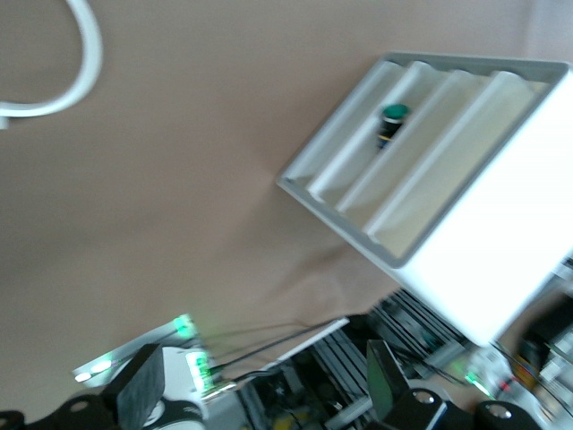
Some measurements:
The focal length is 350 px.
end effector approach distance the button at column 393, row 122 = 35.3 cm
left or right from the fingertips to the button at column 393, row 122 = right
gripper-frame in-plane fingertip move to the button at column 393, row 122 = right: 16.0 cm, up: 17.2 cm
